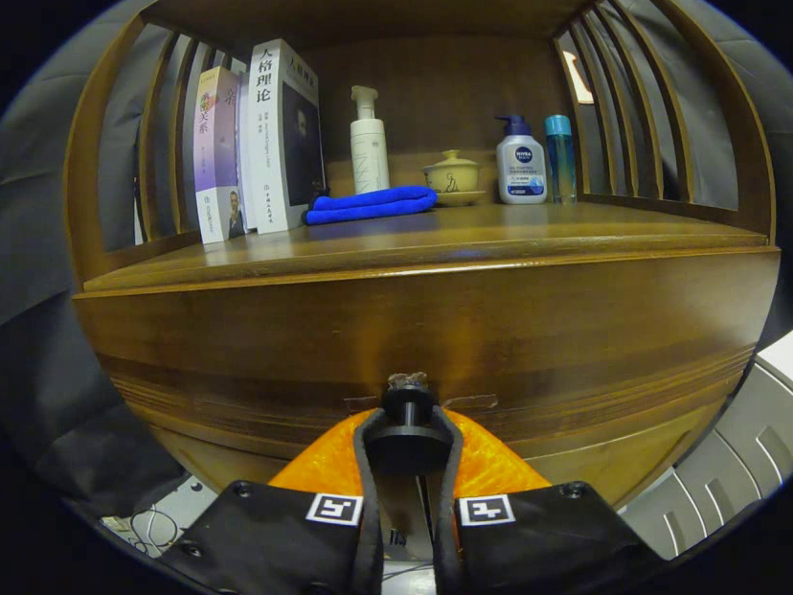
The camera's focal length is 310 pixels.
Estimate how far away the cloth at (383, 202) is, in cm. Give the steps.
Actual size ≈ 13.3 cm
Opposite edges: (307, 211), (436, 196)
Size in the image = sqrt((436 - 307)^2 + (211 - 196)^2) = 130 px
Distance from the camera = focal length * actual size / size in the image = 310 * 13.3 / 130 = 31.7 cm
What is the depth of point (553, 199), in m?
0.38
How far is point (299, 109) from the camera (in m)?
0.30
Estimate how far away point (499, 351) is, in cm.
13.4
